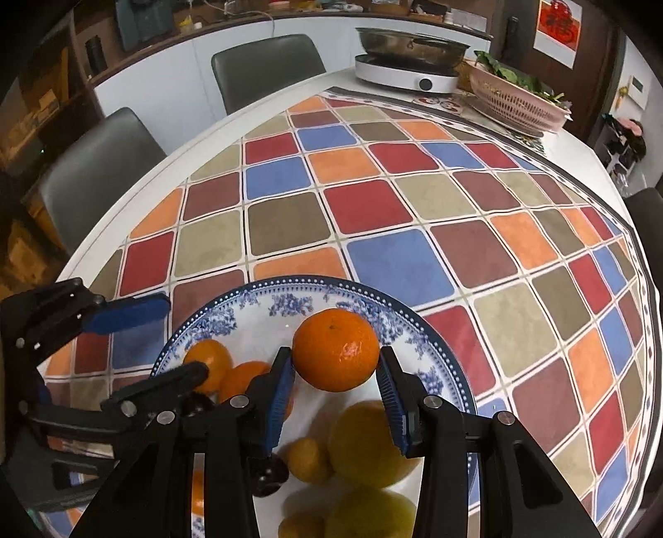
Locate a tangerine and estimate the distance from the camera (centimeters). Answer: (336, 349), 10 cm
Which one is closer up, the plate at (265, 301) or the point at (342, 112)? Answer: The plate at (265, 301)
Compute the depth of the point at (531, 190) in camera coordinates. Roughly is fine. Answer: Approx. 25 cm
